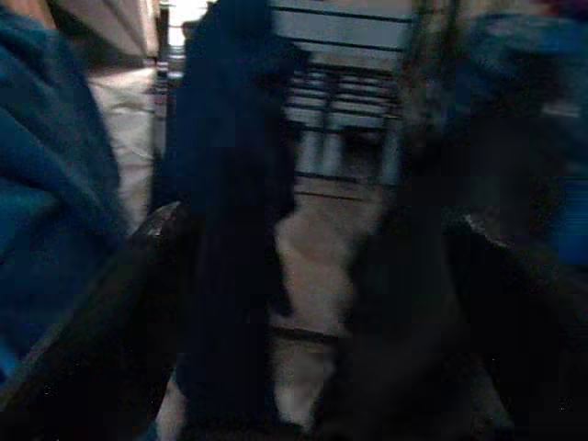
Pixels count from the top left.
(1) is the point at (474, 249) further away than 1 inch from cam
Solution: yep
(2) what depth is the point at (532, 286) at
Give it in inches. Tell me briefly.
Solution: About 2.6 inches.
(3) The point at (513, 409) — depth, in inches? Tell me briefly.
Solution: Its depth is about 2.8 inches.
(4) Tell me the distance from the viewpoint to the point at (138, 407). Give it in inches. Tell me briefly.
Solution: Maybe 2.5 inches.
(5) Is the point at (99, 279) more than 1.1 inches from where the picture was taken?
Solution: yep
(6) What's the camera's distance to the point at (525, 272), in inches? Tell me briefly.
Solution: Estimated at 2.7 inches.
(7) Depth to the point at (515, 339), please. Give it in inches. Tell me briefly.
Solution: I'd estimate 2.8 inches.
